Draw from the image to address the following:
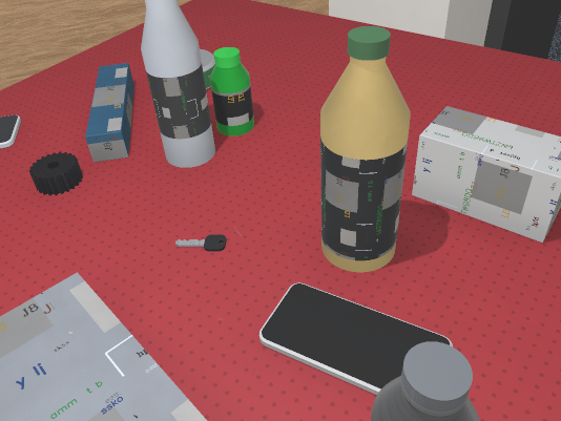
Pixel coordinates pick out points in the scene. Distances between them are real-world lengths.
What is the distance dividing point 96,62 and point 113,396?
25.05 inches

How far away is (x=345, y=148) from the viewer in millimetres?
409

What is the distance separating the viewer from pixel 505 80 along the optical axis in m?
0.747

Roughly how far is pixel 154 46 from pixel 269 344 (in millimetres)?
314

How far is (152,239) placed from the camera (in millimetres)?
539

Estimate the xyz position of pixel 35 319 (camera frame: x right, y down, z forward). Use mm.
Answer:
(-197, 87, 434)

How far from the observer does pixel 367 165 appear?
41.3 centimetres

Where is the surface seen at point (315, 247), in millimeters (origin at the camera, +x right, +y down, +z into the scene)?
(34, 35, 519)

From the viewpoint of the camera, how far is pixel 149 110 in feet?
2.417

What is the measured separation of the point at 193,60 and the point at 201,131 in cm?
8.4

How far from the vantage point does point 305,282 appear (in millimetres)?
485

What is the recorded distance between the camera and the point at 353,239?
0.466 metres

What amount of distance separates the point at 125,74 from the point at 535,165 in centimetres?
53.6

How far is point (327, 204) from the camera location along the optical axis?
462 millimetres

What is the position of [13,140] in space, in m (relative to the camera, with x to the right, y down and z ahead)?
(-0.342, -0.090, 0.689)

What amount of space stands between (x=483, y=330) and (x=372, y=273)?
0.341 ft

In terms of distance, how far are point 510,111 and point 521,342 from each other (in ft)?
1.182

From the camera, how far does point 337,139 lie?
1.339 ft
